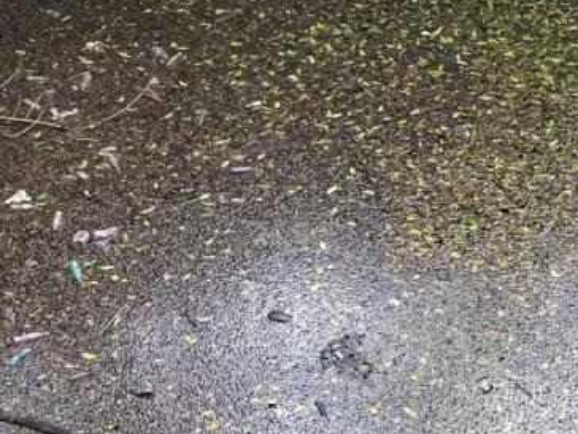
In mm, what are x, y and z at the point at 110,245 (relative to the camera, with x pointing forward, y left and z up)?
(3642, 494, -82)

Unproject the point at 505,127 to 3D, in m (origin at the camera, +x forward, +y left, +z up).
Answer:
(3.93, -0.68, 0.28)

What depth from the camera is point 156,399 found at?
10.3 feet

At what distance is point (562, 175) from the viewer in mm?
3700

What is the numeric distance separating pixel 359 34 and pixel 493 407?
1839 mm

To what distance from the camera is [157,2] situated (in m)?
4.72

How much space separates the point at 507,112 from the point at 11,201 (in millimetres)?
1534

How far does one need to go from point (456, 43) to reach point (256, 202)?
1.06 meters

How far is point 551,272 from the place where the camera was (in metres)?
3.37

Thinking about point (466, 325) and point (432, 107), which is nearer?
point (466, 325)

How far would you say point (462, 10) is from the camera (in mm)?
4543

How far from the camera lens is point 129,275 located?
354 cm

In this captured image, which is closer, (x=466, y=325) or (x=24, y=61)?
(x=466, y=325)

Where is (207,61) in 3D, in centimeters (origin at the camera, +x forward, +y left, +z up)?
(438, 27, 53)

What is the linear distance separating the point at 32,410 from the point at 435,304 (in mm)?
1045

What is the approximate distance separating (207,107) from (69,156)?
47cm

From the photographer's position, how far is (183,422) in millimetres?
3088

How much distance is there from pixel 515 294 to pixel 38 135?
164 cm

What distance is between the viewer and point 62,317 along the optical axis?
3424 millimetres

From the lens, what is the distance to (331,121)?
13.3 feet
